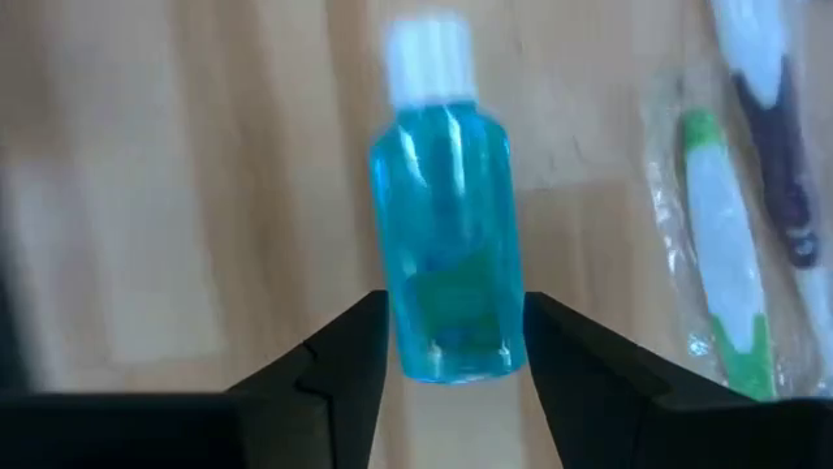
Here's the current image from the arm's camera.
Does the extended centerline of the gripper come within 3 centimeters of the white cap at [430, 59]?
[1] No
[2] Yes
1
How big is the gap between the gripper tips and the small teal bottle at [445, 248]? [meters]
0.017 meters
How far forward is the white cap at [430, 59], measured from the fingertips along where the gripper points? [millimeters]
10 millimeters
